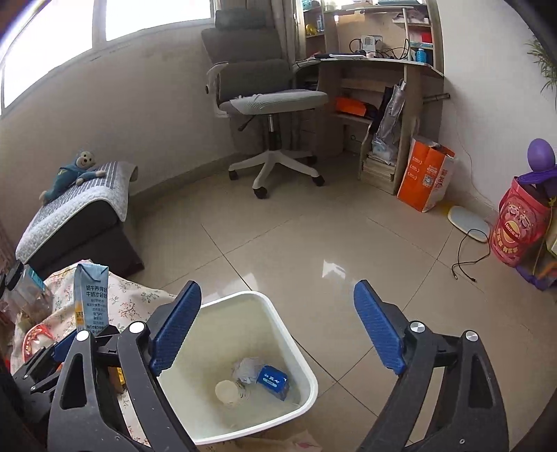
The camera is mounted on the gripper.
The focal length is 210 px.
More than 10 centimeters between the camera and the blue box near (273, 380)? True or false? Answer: true
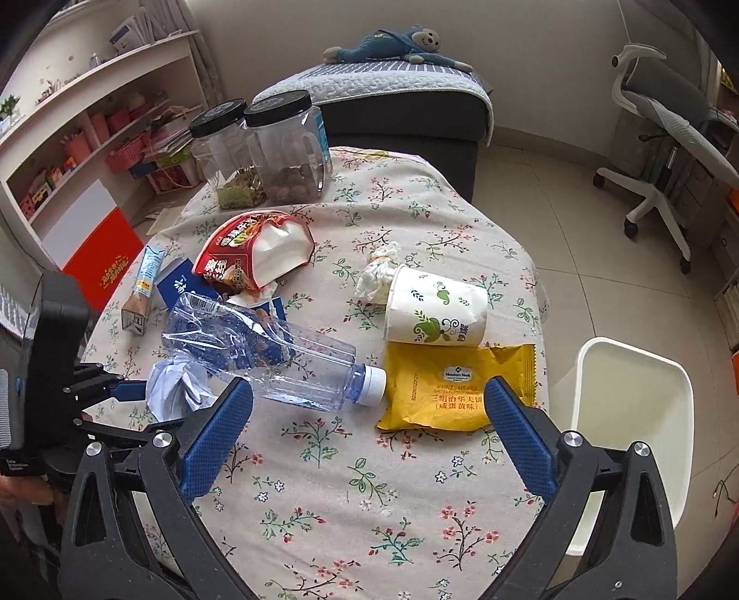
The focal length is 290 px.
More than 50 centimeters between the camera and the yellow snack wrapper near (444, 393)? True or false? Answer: false
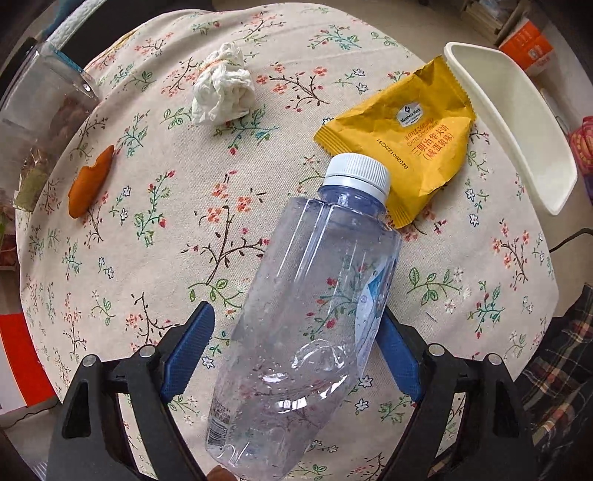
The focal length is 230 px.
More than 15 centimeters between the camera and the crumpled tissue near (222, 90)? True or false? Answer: false
